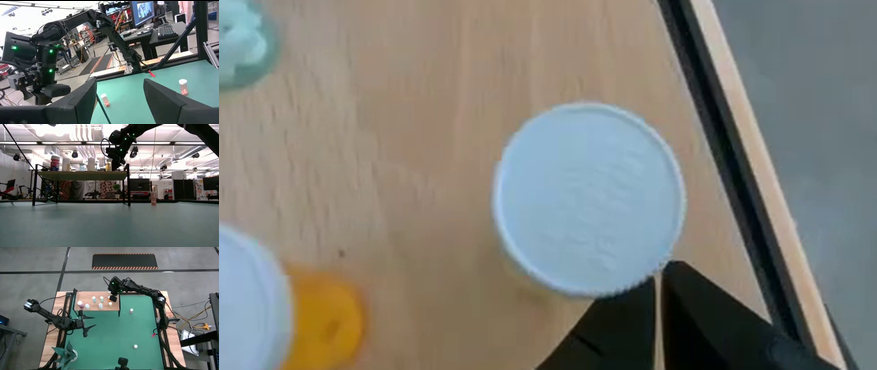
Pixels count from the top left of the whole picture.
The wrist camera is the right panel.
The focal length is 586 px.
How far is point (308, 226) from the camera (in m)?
0.129
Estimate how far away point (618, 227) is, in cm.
7.8
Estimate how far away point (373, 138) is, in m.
0.136
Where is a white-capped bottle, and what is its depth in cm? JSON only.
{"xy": [586, 200], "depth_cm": 7.7}
